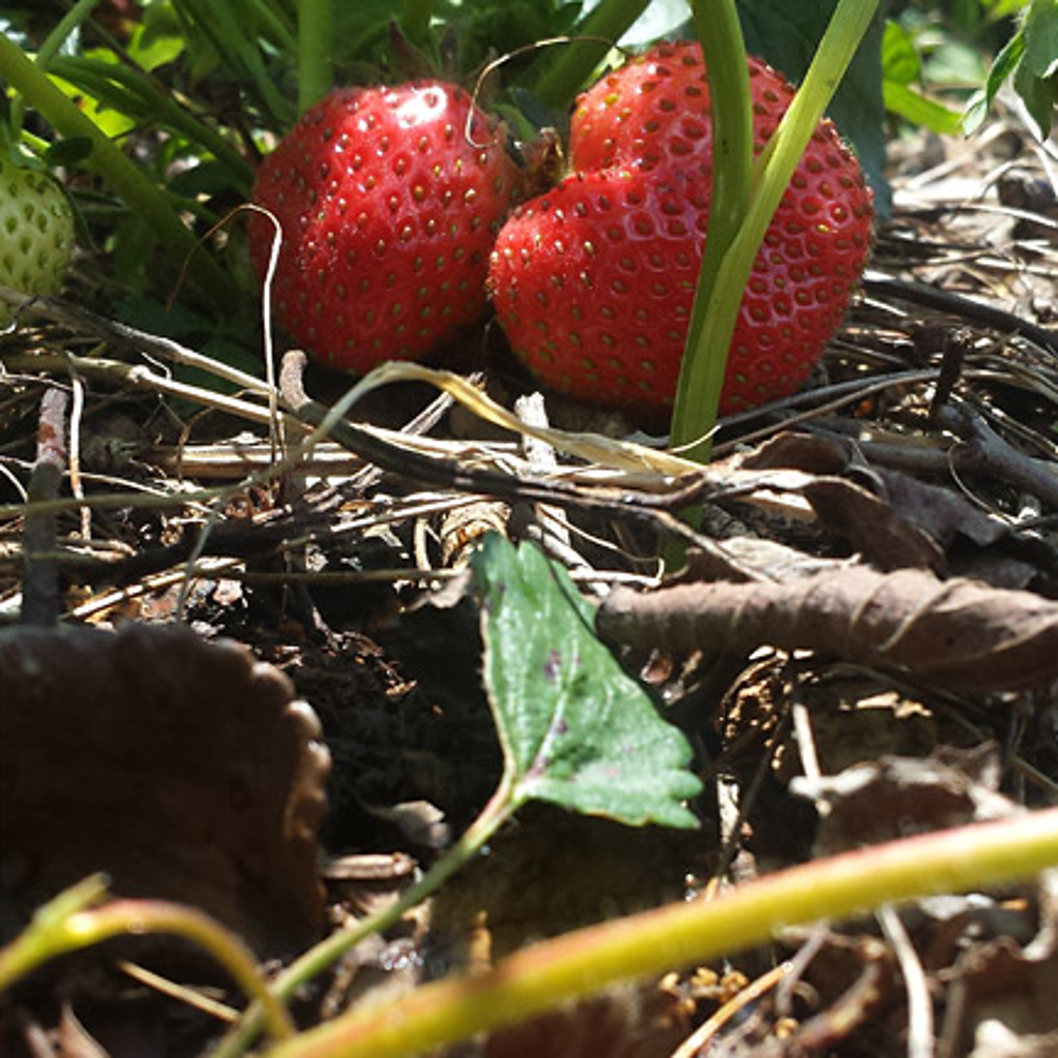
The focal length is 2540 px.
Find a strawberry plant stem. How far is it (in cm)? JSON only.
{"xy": [373, 922], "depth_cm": 17.4}
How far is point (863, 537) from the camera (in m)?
0.215
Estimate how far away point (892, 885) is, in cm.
16.1
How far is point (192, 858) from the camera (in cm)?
18.9
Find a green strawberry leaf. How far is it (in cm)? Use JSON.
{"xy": [571, 701], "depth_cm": 19.6}
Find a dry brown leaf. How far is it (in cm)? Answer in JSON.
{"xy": [865, 625], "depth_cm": 20.0}
